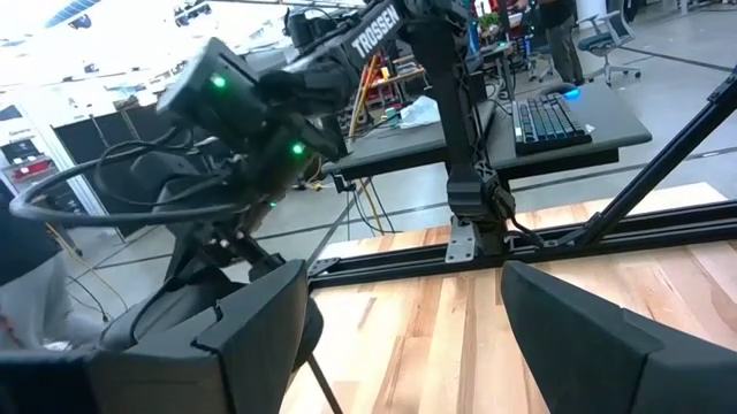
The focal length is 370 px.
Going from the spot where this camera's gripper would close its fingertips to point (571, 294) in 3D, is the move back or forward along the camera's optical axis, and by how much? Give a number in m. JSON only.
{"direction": "back", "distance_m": 0.029}

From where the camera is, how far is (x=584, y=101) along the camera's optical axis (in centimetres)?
105.6

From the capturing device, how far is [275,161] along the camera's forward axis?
333 millimetres

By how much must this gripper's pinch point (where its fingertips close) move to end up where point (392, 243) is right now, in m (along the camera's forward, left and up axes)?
(0.706, -0.034, -0.053)

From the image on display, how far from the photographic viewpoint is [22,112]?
12.404ft

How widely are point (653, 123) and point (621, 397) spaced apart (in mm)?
3557

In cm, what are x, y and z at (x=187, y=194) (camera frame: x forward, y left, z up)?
(32.4, 16.1, 1.3)

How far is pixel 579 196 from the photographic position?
2.31 metres

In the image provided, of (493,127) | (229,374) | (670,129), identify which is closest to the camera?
(229,374)

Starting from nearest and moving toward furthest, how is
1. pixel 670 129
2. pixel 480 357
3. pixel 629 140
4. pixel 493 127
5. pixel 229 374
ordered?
pixel 229 374
pixel 480 357
pixel 629 140
pixel 493 127
pixel 670 129

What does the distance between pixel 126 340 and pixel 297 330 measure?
323 millimetres

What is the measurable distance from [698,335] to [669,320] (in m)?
0.03

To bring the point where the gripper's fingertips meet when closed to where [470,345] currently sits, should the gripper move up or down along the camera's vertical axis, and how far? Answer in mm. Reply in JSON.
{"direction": "down", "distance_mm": 162}

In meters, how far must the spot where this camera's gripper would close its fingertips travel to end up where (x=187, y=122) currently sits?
0.26

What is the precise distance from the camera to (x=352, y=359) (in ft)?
1.79

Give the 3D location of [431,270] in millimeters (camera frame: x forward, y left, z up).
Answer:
(667, -106, -109)

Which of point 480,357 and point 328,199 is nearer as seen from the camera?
point 480,357

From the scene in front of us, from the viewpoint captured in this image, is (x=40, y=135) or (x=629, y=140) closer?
(x=629, y=140)

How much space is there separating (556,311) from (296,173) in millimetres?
295

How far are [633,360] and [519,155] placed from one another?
850 mm

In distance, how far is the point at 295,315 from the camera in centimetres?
9.2

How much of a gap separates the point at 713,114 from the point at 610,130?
1.269 ft

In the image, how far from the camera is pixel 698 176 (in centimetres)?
218.3

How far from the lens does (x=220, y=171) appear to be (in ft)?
1.10

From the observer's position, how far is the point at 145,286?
3.21 meters

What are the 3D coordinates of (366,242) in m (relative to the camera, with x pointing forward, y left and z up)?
(0.863, 0.011, -0.074)
